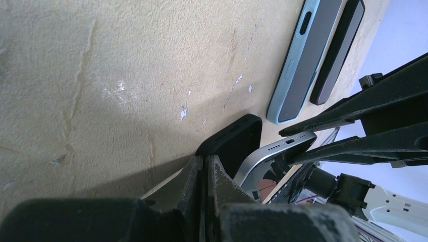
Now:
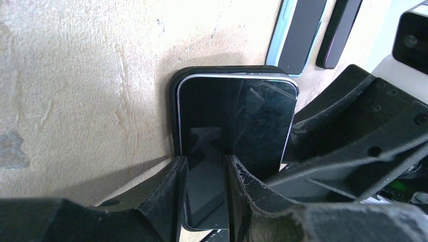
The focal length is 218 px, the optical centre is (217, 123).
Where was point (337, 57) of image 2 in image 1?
[328, 93]
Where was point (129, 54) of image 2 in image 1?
[158, 139]
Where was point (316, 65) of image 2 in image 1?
[310, 101]
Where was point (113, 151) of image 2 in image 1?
hidden
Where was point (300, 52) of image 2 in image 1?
[297, 100]
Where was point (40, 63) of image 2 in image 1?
[90, 165]
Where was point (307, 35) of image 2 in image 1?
[304, 86]
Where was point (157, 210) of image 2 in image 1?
on the gripper
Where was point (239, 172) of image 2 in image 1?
on the gripper
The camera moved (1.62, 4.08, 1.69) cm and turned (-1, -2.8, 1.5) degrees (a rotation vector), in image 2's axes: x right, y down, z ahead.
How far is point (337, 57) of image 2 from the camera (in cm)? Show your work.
In image 1: (328, 93)
Lens distortion: small
Without the rotation = (328, 93) rotated by (1, 2.8, -1.5) degrees = (341, 85)
Disparity in y = 85 - 57 = 28 px
Pixels from centre = 85 - 123 = -38 px
Depth = (focal length × move down - pixels from centre × move ahead) / disparity = (218 × 4.08 - (-38) × 1.69) / 28 = (889.44 - (-64.22)) / 28 = 953.66 / 28 = 34.1 cm
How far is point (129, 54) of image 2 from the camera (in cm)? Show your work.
In image 1: (158, 139)
Lens distortion: small
Without the rotation = (158, 139) rotated by (1, 2.8, -1.5) degrees = (170, 136)
Disparity in y = 136 - 54 = 82 px
Pixels from centre = 136 - 123 = 13 px
Depth = (focal length × move down - pixels from centre × move ahead) / disparity = (218 × 4.08 - 13 × 1.69) / 82 = (889.44 - 21.97) / 82 = 867.47 / 82 = 10.6 cm
